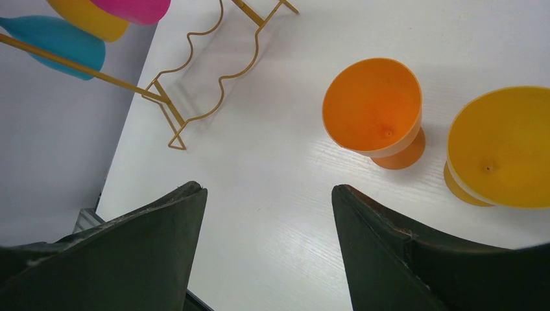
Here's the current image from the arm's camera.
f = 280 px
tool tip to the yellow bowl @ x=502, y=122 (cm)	19.7
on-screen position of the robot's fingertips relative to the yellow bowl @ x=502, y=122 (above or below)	below
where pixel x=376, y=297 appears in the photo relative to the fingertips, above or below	below
